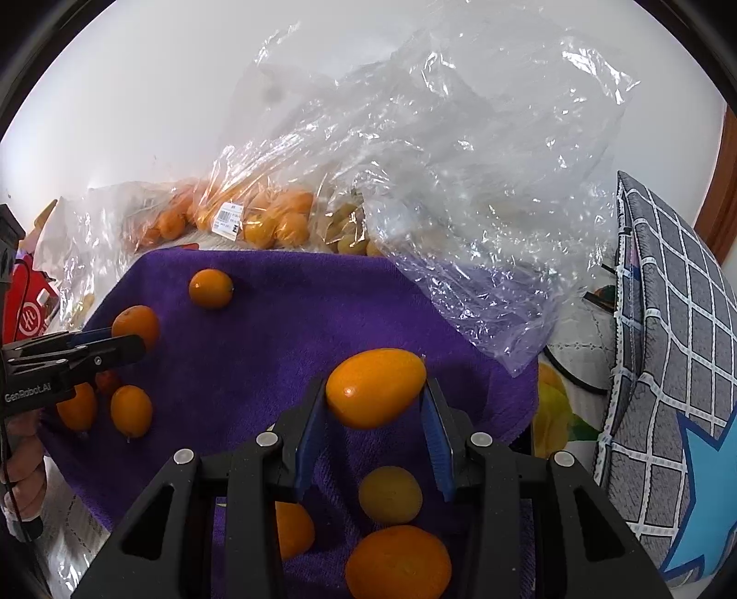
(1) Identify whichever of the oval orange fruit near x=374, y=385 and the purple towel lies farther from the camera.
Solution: The purple towel is the more distant one.
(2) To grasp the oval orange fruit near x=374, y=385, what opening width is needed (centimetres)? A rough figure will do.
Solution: My estimate is 4cm.
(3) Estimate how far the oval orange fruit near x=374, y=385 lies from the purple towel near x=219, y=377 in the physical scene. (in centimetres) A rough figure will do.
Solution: It's about 11cm.
